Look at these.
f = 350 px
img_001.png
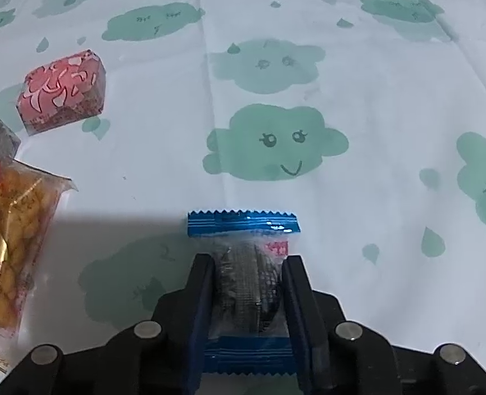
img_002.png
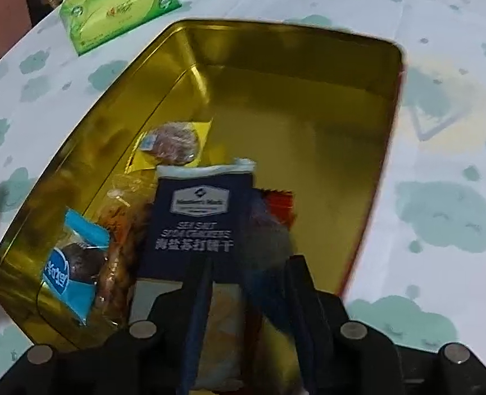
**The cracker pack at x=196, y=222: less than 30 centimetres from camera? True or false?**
true

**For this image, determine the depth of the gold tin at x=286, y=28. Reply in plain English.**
20.9 centimetres from the camera.

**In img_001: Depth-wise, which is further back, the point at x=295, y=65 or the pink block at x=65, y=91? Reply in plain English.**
That's the point at x=295, y=65.

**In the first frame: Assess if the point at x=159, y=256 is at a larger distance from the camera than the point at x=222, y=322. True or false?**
true

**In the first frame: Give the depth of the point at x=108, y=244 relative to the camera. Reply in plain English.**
14.1 centimetres, roughly.

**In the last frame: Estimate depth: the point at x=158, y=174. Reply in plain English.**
About 19.3 centimetres.

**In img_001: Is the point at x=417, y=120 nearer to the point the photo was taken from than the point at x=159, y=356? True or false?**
false

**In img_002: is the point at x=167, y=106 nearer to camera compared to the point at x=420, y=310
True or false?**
false

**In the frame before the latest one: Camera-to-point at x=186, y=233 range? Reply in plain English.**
The point at x=186, y=233 sits about 14.2 centimetres away.

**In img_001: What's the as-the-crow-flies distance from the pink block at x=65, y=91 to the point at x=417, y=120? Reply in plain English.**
That's roughly 18.5 centimetres.

